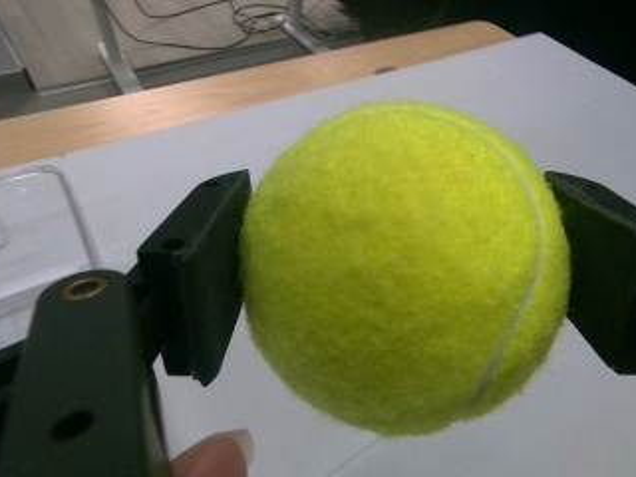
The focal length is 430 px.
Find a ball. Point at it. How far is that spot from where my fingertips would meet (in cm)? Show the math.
Where the fingertips would meet: pixel (386, 219), depth ≈ 10.8 cm
Ball: pixel (404, 267), depth ≈ 7.7 cm
Ahead = object depth - fingertip depth = 7.7 - 10.8 = -3.1 cm
Right of the fingertips ≈ 0.2 cm
Down from the fingertips ≈ 1.0 cm
Total distance = √(ahead² + right² + down²) = √((-3.1)² + 0.2² + 1.0²) = 3.3 cm
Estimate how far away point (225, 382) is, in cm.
22.7
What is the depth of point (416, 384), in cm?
8.0
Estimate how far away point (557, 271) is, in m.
0.087
